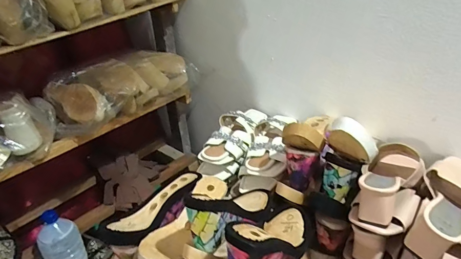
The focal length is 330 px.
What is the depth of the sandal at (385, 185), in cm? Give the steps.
Edge pixels: (403, 143), (376, 234)
True span: about 16.3 cm
Apparent span = sqrt((403 - 376)^2 + (234 - 143)^2) = 95 px
Distance = focal length * true span / apparent span = 330 * 16.3 / 95 = 56.6 cm
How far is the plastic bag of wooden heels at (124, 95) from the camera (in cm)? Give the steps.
Edge pixels: (47, 101), (184, 60)
True span: about 37.9 cm
Apparent span = sqrt((184 - 47)^2 + (101 - 60)^2) = 143 px
Distance = focal length * true span / apparent span = 330 * 37.9 / 143 = 87.5 cm
